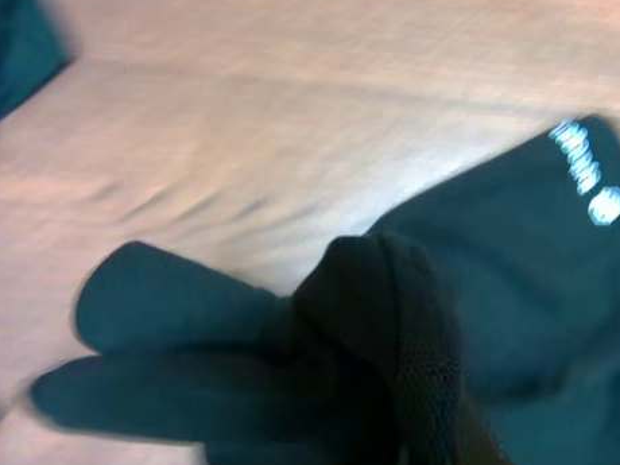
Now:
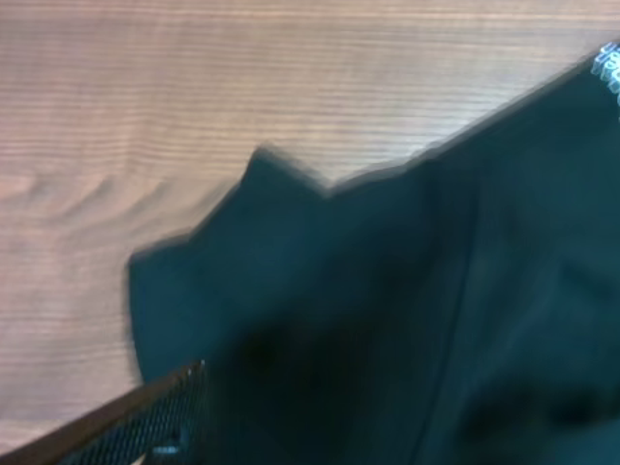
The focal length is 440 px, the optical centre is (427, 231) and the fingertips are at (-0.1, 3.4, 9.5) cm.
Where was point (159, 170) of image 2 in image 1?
[208, 187]
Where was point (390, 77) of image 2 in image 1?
[396, 131]
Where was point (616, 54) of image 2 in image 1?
[572, 127]
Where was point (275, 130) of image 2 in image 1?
[305, 163]
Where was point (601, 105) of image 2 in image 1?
[554, 161]
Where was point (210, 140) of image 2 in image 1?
[252, 167]
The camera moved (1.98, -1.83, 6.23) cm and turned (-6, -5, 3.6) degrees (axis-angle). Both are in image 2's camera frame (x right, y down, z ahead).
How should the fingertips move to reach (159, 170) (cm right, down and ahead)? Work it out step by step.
In image 1: (208, 187)
Lens distortion: small
Without the rotation = (208, 187) rotated by (6, 5, -3.6) degrees = (248, 155)
Shift in x = 248 - 159 = 89 px
Pixels from centre = 248 - 427 = -179 px
Depth = (focal length * move right - pixels from centre * move ahead) / shift = (440 * 1.98 - (-179) * 6.23) / 89 = (871.2 - (-1115.17)) / 89 = 1986.37 / 89 = 22.3 cm
Right of the camera ≈ -13.7 cm
Down from the camera ≈ -3.1 cm
Offset = (right, down, depth) - fingertips = (-13.7, -3.1, 22.3) - (-0.1, 3.4, 9.5) = (-13.6, -6.5, 12.8) cm
Between the fingers? no
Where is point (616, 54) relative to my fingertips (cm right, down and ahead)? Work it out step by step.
In image 1: (572, 127)
Lens distortion: small, but the parallax is too slight for a reliable depth
Depth by eye ≈ 21.7 cm
Right of the camera = (x - centre x) * depth / focal length = (616 - 427) * 21.7 / 440 = 9.3 cm
Down from the camera = (y - centre y) * depth / focal length = (54 - 231) * 21.7 / 440 = -8.7 cm
Offset = (right, down, depth) - fingertips = (9.3, -8.7, 21.7) - (-0.1, 3.4, 9.5) = (9.4, -12.1, 12.2) cm
Between the fingers? no
